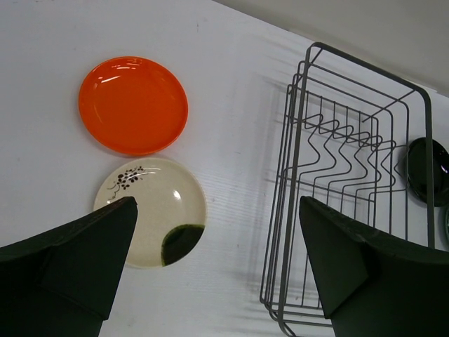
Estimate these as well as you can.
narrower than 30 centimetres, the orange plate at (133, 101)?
Yes.
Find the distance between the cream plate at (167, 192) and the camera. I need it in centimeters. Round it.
Roughly 40 centimetres.
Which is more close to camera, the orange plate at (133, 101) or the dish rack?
The orange plate.
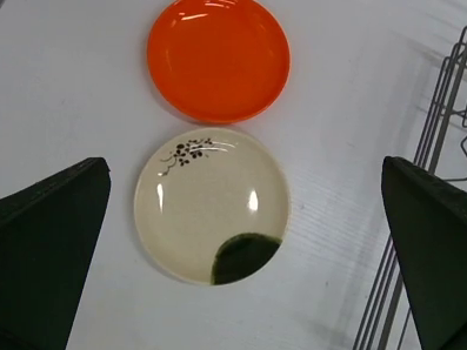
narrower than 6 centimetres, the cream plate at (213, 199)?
No.
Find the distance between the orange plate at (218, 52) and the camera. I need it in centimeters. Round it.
Roughly 50 centimetres.
